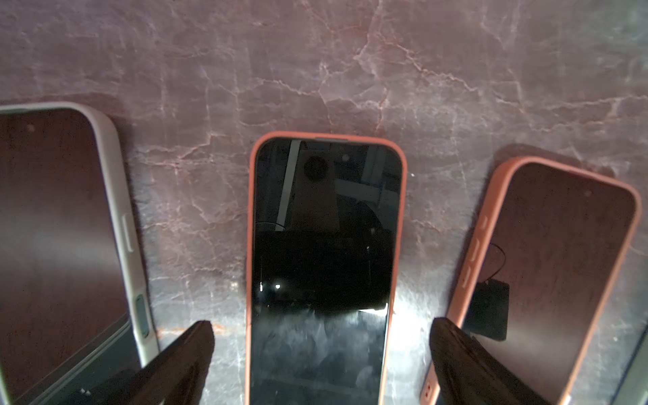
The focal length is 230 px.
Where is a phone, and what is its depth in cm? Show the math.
Position in the image: (327, 183)
Edge pixels: (247, 267), (397, 272)
Size in the image = sqrt((397 - 247)**2 + (272 - 267)**2) = 150 px
Actual size ~ 7.7 cm
Depth = focal length * actual size / size in the image = 230 * 7.7 / 150 = 11.8 cm
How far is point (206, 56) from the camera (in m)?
0.110
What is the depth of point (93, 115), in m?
0.101
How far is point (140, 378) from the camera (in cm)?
6.5
